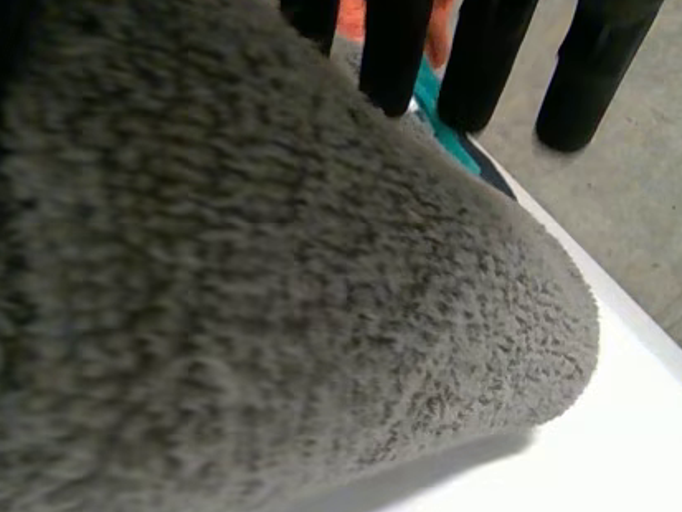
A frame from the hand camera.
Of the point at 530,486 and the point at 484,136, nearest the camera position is the point at 530,486.
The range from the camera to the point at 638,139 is 69.6cm.
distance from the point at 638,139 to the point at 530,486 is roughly 57.9cm
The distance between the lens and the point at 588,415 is 29.0cm.
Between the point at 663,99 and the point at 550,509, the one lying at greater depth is the point at 663,99.
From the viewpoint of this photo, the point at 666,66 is 69.0cm away.
